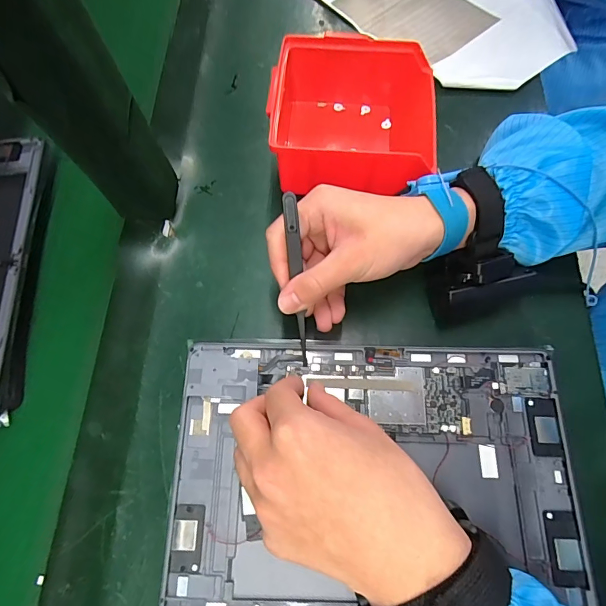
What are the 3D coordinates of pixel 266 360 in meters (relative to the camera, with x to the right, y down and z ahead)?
(-0.026, 0.041, 0.283)

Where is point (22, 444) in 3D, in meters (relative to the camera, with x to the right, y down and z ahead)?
(-0.217, 0.109, 0.308)

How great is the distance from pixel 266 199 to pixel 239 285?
0.087 metres

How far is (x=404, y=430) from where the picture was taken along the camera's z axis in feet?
0.880

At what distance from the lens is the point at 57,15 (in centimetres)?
19.2

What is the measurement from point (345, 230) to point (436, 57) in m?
0.288

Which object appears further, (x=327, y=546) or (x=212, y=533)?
(x=212, y=533)

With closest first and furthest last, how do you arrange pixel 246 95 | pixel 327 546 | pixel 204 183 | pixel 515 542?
1. pixel 327 546
2. pixel 515 542
3. pixel 204 183
4. pixel 246 95

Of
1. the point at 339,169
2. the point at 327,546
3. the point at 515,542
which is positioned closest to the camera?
the point at 327,546

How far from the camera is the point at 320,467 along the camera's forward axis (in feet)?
0.590

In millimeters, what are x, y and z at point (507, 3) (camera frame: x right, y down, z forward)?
(229, -335, 444)

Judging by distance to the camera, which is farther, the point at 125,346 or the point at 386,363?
the point at 125,346

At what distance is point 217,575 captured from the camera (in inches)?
9.52

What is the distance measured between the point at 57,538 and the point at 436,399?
275mm

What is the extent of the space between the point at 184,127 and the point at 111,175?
0.124m

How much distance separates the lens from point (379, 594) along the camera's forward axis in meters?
0.171

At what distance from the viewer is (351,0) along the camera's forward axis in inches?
17.35

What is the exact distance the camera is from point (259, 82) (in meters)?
0.408

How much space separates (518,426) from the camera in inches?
10.60

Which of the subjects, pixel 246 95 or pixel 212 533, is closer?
pixel 212 533

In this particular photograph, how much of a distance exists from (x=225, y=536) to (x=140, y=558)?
6.6 cm

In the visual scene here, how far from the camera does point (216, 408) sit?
0.274m
